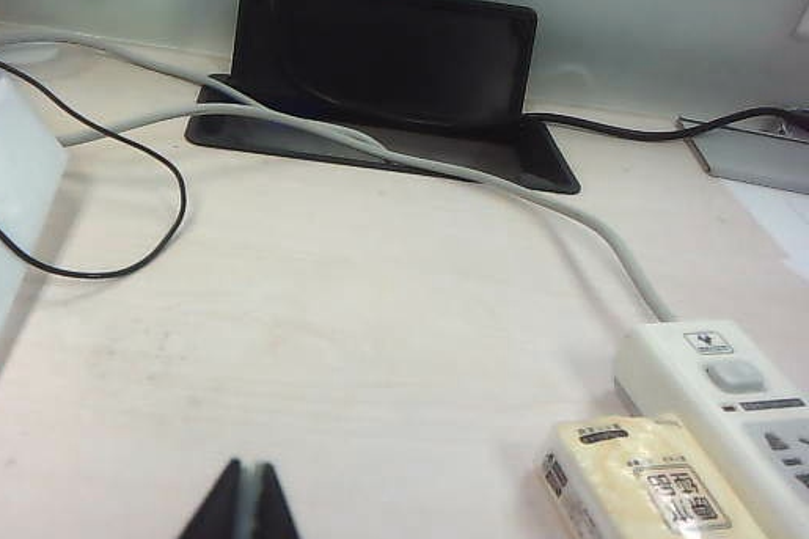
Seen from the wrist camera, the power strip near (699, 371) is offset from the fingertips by 16.0 cm to the right.
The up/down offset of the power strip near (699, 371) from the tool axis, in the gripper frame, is 12.4 cm down.
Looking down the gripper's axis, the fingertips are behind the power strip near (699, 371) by 15.3 cm.
